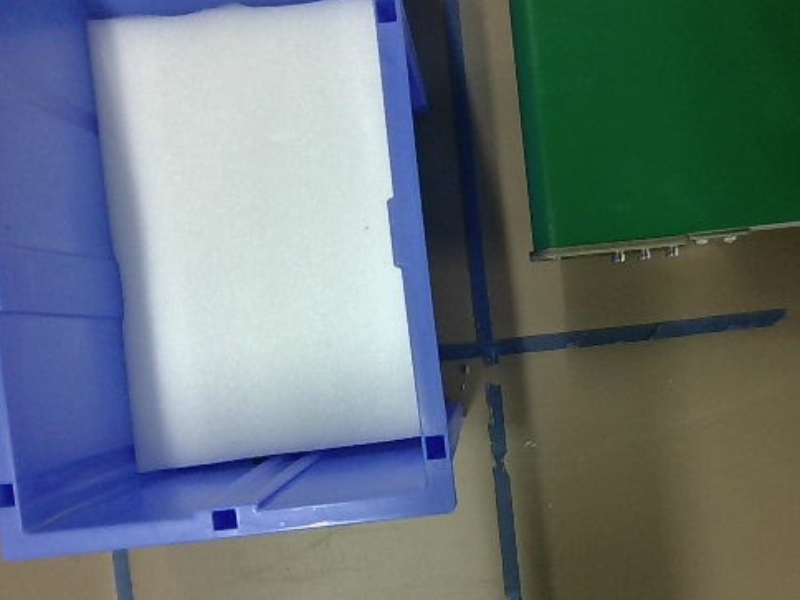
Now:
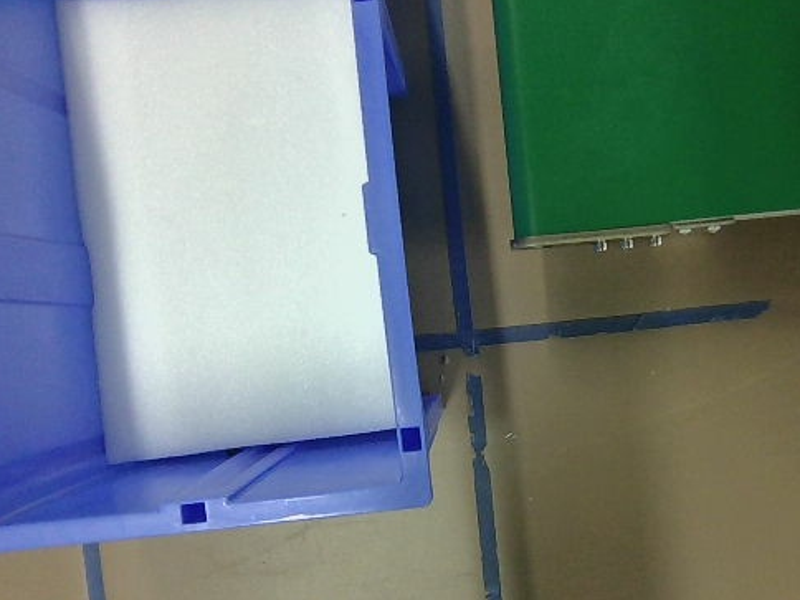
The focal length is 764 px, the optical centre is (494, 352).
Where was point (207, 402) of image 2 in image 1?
[234, 411]
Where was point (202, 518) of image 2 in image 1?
[233, 524]
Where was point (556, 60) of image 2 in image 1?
[574, 76]
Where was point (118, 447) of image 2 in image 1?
[148, 455]
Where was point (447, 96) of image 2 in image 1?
[466, 111]
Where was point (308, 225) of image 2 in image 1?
[332, 238]
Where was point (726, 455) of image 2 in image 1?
[743, 462]
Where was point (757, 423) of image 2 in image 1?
[774, 431]
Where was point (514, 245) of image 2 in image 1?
[534, 257]
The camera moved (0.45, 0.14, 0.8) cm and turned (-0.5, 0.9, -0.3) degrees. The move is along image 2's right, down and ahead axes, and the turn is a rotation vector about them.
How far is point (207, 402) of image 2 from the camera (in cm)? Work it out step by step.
Match in image 1: (234, 411)
Lens distortion: small
Corrected for the turn = (234, 411) rotated by (0.5, -0.9, 0.3) degrees = (220, 403)
Shift in x = 220 - 207 = 13 px
Pixels from centre = 220 - 494 = -274 px
Depth = (focal length * move right - pixels from centre * move ahead) / shift = (764 * 0.45 - (-274) * 0.8) / 13 = (343.8 - (-219.2)) / 13 = 563 / 13 = 43.3 cm
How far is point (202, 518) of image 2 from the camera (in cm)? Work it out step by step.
Match in image 1: (233, 524)
Lens distortion: small
Corrected for the turn = (233, 524) rotated by (0.5, -0.9, 0.3) degrees = (219, 517)
Shift in x = 219 - 202 = 17 px
Pixels from centre = 219 - 494 = -275 px
Depth = (focal length * move right - pixels from centre * move ahead) / shift = (764 * 0.45 - (-275) * 0.8) / 17 = (343.8 - (-220)) / 17 = 563.8 / 17 = 33.2 cm
